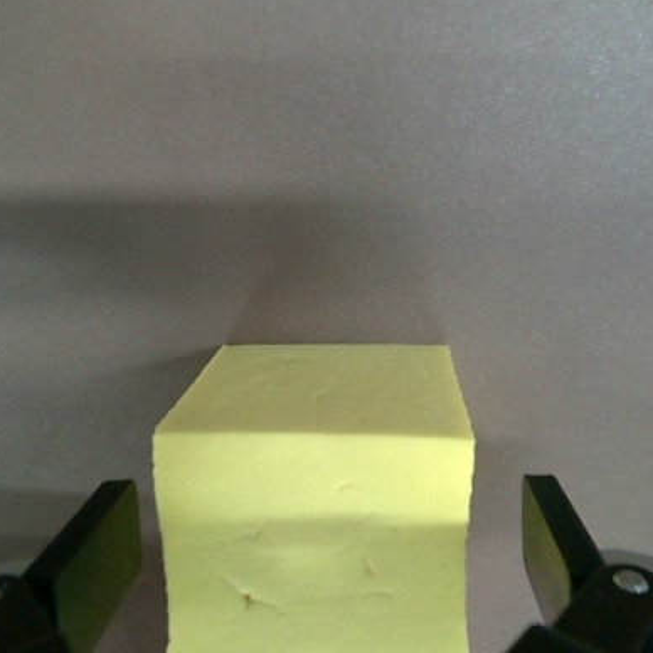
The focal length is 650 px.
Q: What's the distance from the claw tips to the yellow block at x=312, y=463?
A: 48 mm
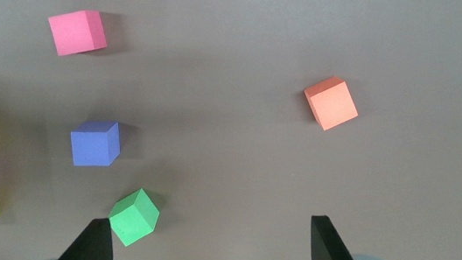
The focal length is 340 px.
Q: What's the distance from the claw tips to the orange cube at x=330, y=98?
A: 413 mm
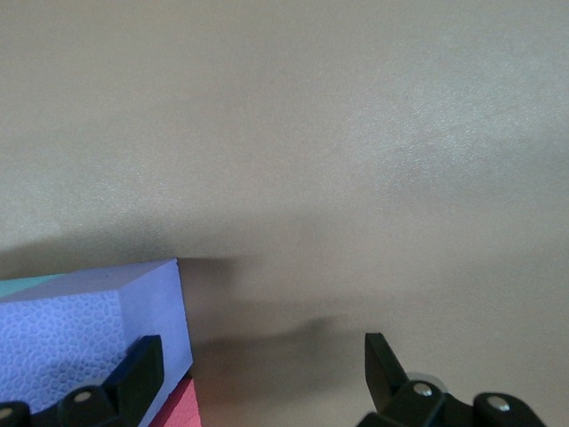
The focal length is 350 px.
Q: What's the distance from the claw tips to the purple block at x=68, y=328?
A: 82 mm
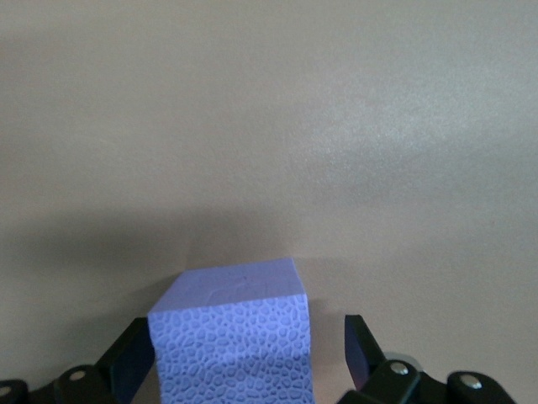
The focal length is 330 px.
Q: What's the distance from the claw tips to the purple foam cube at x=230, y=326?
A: 47 mm
